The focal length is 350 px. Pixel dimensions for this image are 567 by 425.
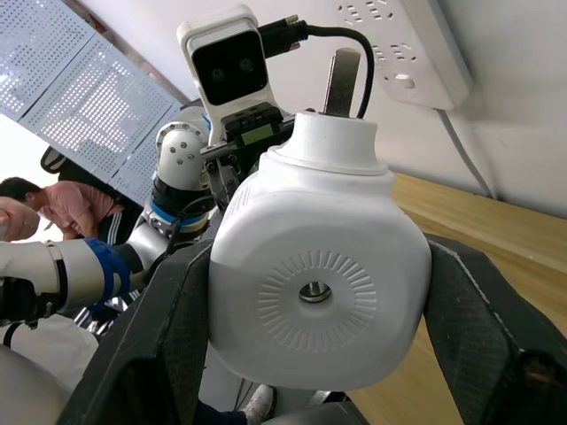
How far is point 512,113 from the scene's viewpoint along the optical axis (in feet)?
0.963

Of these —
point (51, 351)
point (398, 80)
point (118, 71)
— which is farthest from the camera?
point (118, 71)

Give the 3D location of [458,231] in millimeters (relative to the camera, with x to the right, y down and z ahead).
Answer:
(212, 24, 421)

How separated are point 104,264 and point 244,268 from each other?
0.297m

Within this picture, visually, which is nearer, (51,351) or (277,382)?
(277,382)

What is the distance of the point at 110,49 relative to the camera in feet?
3.594

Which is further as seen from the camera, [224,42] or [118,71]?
[118,71]

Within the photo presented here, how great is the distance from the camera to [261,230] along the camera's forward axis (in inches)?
3.18

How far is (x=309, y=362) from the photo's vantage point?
0.093 meters

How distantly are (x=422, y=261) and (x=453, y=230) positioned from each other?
38.4 cm

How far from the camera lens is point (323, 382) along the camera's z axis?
9.4 cm

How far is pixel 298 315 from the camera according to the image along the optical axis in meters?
0.090

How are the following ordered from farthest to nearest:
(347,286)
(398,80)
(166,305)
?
(398,80) > (347,286) > (166,305)

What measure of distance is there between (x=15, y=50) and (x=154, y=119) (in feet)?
1.408

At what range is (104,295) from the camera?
0.333 metres

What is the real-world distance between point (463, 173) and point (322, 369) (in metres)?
0.409

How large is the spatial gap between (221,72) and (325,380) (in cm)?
17.9

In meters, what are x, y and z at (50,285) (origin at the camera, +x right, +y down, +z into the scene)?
(-0.204, 0.064, 0.301)

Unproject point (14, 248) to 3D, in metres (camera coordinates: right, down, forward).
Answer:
(-0.234, 0.032, 0.298)

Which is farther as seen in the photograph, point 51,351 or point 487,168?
point 51,351

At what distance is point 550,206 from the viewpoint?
36.0 cm

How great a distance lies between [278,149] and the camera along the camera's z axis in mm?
95
